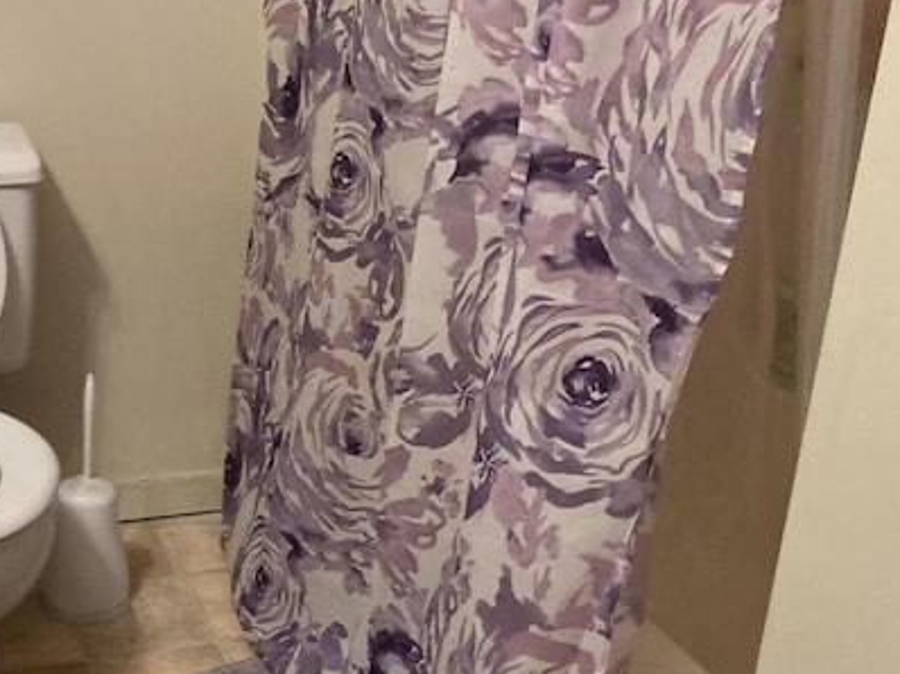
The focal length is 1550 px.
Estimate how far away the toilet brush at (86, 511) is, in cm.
243.9
